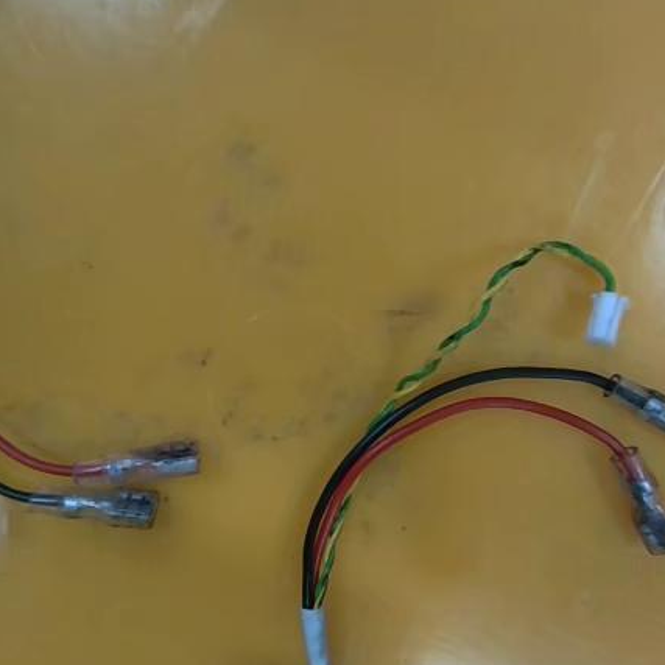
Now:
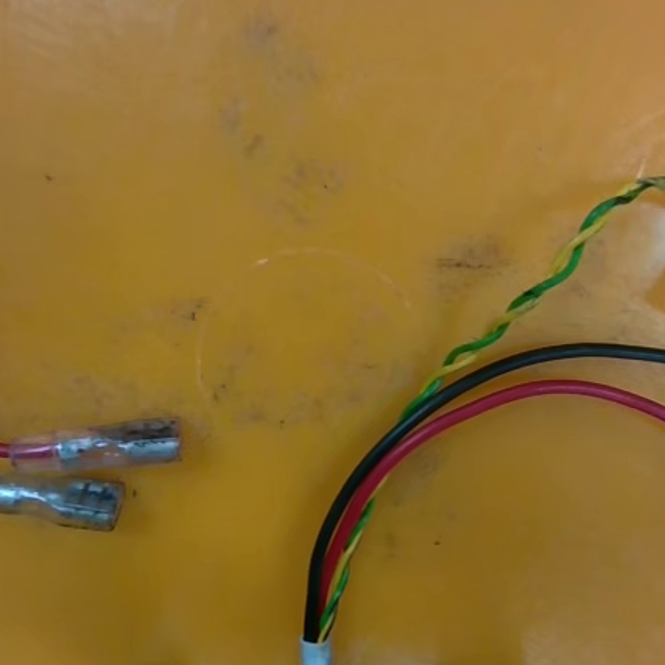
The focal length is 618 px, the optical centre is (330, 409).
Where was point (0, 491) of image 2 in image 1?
[66, 501]
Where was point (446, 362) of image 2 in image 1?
[397, 388]
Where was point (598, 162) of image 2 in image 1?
[505, 230]
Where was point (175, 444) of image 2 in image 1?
[194, 460]
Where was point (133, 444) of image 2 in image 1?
[163, 462]
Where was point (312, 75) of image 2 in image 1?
[282, 180]
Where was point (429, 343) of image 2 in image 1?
[384, 374]
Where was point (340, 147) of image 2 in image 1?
[306, 231]
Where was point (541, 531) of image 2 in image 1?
[484, 514]
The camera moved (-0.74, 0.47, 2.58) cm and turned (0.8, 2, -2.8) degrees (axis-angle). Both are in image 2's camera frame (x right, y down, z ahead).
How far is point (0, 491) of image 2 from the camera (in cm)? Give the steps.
In image 1: (66, 501)
Lens distortion: small
With the camera's turn undone = (66, 501) rotated by (-0.8, -2, 2.8) degrees = (35, 498)
Parallax in x = 35 - 0 = 35 px
Pixels from centre = 35 - 330 = -295 px
Depth = (focal length · move right - pixels from centre · move ahead) / parallax = (618 · (-0.74) - (-295) · 2.58) / 35 = (-457.32 - (-761.1)) / 35 = 303.78 / 35 = 8.7 cm
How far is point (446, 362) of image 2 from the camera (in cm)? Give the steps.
In image 1: (397, 388)
Lens distortion: small
With the camera's turn undone = (397, 388) rotated by (-0.8, -2, 2.8) degrees = (376, 399)
Parallax in x = 376 - 446 = -70 px
Pixels from centre = 376 - 330 = 46 px
Depth = (focal length · move right - pixels from centre · move ahead) / parallax = (618 · (-0.74) - 46 · 2.58) / (-70) = (-457.32 - 118.68) / (-70) = -576 / (-70) = 8.2 cm
